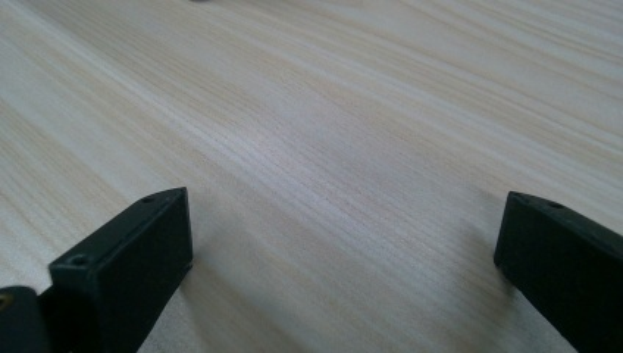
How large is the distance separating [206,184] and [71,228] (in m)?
0.04

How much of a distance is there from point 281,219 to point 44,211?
7.8 centimetres

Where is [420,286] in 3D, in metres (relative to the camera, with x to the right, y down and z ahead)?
(0.032, 0.032, 0.093)

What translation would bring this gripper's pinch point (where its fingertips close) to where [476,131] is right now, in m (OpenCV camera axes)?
(0.053, -0.023, 0.006)

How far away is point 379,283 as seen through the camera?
9.4 cm

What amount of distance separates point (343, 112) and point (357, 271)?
59 millimetres

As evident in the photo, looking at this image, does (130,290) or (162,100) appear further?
(162,100)

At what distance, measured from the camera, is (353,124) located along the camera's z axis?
119mm

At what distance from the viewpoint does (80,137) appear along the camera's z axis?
0.12 metres

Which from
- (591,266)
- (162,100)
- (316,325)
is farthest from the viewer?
(162,100)

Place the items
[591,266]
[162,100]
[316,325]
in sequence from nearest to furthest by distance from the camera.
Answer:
1. [591,266]
2. [316,325]
3. [162,100]

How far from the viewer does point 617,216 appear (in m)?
0.10

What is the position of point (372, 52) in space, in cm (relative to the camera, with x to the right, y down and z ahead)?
(2.6, -5.3, 13.7)

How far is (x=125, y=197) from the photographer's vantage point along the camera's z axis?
10.6cm

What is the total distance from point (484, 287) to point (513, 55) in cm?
10.2

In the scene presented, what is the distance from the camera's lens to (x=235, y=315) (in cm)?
9.0

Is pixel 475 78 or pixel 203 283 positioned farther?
pixel 475 78

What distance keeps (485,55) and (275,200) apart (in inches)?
4.35

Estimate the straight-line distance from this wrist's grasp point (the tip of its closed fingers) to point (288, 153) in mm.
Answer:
22

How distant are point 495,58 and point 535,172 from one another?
5.6 centimetres

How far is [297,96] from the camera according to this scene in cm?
12.6

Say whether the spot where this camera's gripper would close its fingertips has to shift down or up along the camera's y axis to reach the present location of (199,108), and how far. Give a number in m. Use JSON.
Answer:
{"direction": "up", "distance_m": 0.033}

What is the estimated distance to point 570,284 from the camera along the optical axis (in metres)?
0.06

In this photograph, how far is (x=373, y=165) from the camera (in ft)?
0.36

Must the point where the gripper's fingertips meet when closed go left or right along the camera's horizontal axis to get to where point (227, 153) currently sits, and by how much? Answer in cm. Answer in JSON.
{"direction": "left", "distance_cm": 3.9}

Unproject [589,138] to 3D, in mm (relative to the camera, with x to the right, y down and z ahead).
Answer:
(102, -14, 116)
